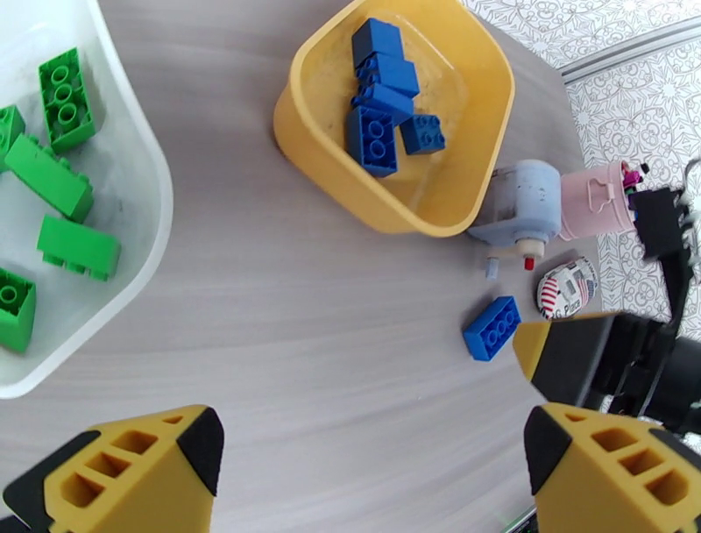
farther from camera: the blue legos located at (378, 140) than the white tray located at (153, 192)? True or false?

True

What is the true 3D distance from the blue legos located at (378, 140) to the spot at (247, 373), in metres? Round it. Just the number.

0.18

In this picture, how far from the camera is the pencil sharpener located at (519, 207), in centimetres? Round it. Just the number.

29

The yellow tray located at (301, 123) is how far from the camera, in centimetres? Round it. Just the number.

19

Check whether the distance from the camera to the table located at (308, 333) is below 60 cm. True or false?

True

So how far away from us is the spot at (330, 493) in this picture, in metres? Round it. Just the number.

0.24

